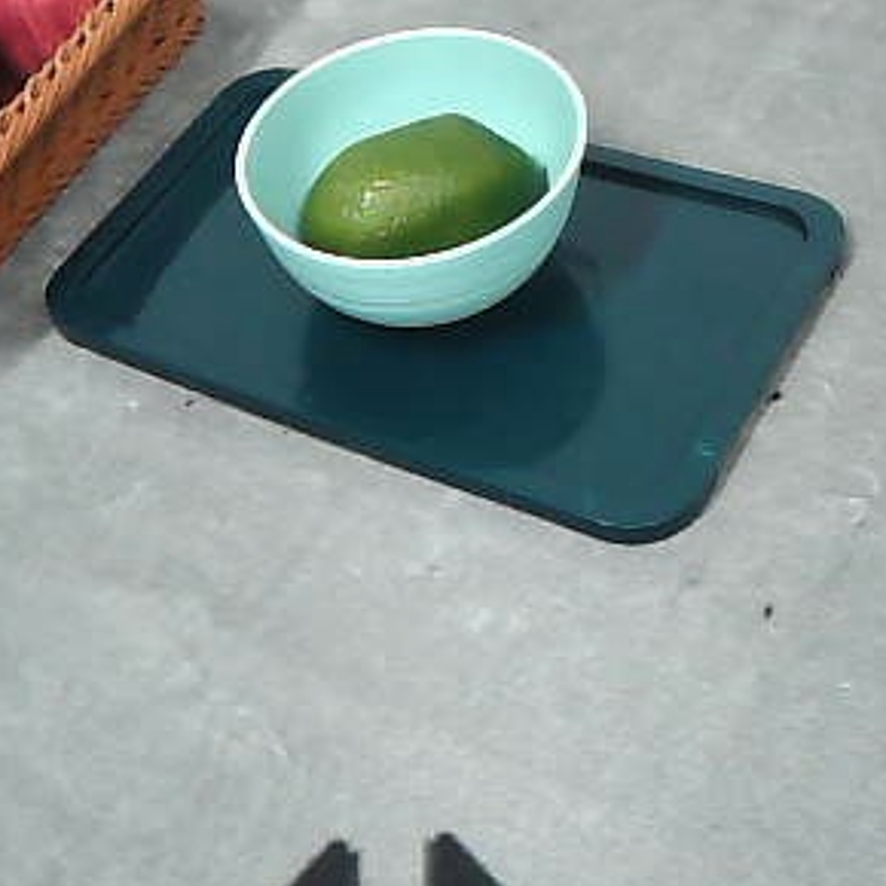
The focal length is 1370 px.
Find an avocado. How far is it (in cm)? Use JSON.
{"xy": [432, 184], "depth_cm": 46.6}
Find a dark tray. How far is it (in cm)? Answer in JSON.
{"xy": [594, 398], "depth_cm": 46.3}
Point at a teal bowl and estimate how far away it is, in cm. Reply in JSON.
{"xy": [383, 84], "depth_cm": 50.6}
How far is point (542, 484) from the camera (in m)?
0.45
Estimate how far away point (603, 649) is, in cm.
41.1
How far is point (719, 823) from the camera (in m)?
0.37
